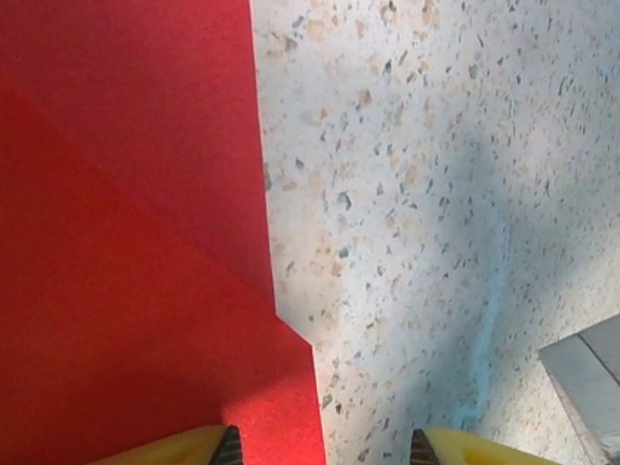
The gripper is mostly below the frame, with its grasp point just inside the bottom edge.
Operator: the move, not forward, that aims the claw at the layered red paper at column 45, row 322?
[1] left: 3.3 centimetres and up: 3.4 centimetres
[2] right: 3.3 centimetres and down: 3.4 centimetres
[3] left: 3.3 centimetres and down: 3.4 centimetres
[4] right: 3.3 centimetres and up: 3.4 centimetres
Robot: [1]
